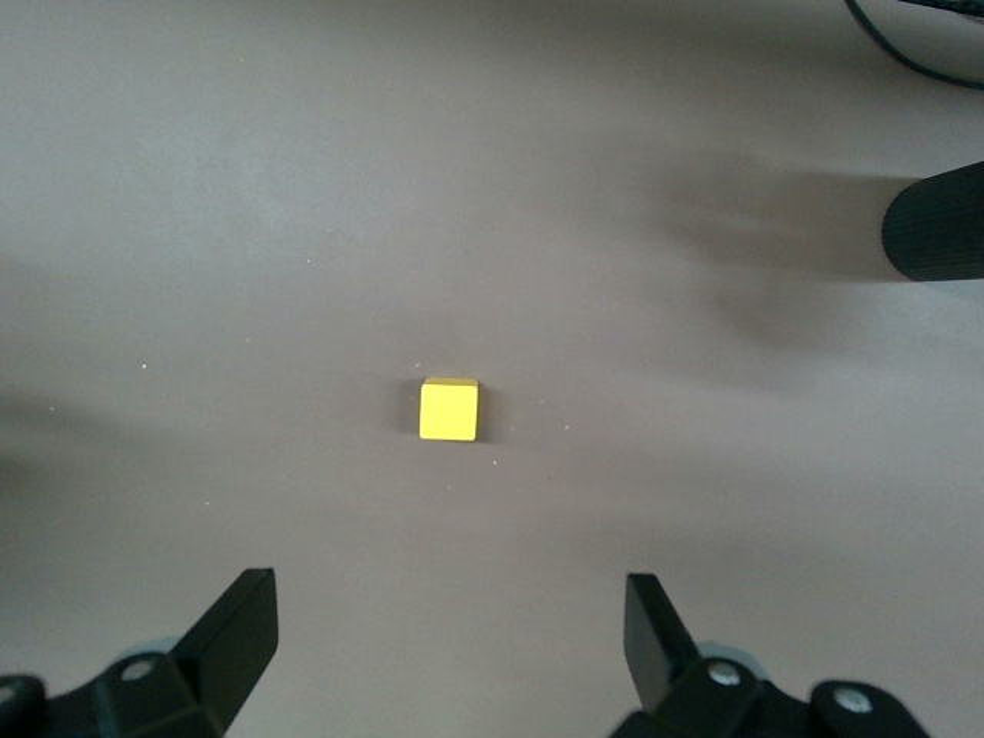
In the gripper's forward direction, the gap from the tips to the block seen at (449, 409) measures 363mm.
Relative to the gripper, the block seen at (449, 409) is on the left.
